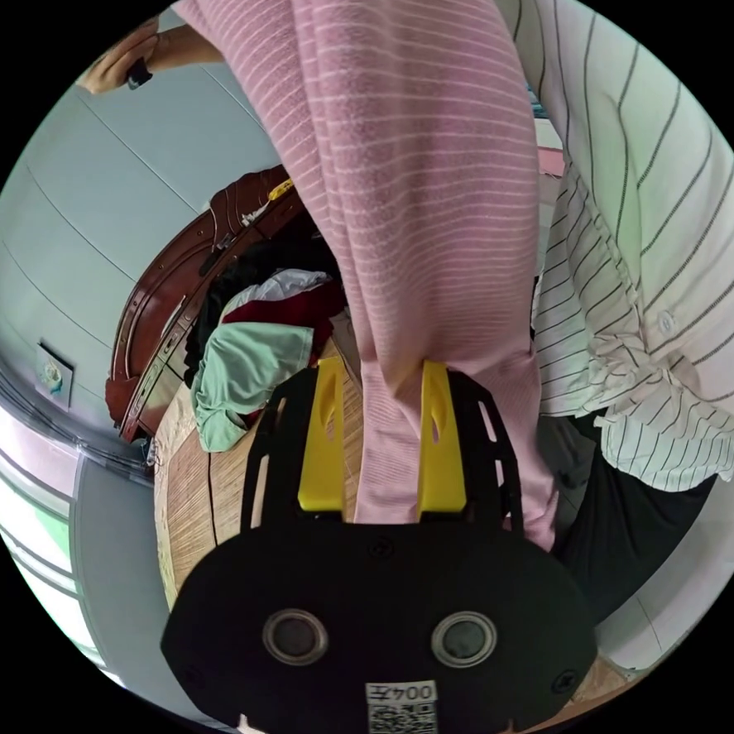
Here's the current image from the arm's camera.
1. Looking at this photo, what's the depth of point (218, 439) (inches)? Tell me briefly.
Depth: 29.0in.
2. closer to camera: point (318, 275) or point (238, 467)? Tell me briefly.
Point (238, 467), by the look of it.
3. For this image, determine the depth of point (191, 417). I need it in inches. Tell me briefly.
44.9in or so.
